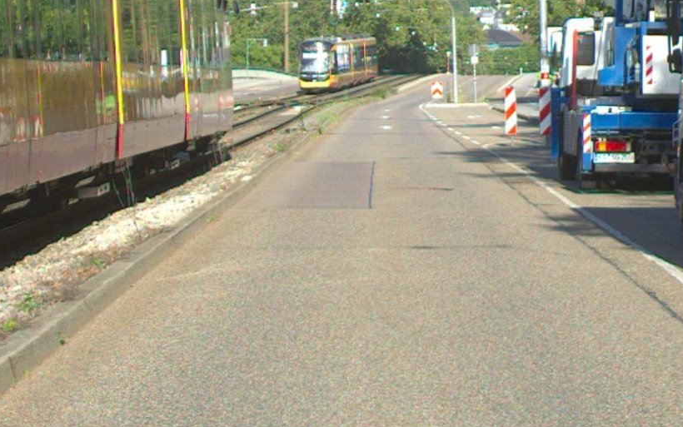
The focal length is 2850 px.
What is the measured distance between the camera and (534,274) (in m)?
21.5

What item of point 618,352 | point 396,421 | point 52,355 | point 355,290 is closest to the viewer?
point 396,421

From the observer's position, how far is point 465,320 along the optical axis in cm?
1766

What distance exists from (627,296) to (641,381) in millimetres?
5134

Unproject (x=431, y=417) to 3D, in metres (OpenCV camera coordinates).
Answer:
(0.40, 0.89, 12.58)

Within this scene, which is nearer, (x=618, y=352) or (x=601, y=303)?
(x=618, y=352)

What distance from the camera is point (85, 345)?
52.2ft

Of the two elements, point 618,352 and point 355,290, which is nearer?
point 618,352

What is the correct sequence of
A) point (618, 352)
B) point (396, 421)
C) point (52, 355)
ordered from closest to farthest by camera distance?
point (396, 421), point (52, 355), point (618, 352)

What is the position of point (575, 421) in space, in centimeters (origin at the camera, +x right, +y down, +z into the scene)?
(103, 91, 1258)

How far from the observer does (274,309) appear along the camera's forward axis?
18.3 meters

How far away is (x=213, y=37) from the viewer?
40485mm

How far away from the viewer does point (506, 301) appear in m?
19.0

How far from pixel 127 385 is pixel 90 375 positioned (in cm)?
50

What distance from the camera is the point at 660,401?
13316mm

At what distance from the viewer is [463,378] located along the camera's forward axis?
14284mm

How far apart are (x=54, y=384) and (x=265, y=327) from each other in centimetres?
331

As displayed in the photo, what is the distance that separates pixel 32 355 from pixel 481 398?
2.25 meters

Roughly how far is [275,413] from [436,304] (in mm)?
5854

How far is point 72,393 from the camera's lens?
13.5 m

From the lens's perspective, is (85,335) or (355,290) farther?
(355,290)

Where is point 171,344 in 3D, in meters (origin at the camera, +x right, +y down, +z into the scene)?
(-0.95, 0.72, 15.95)

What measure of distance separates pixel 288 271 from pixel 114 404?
8.70 metres
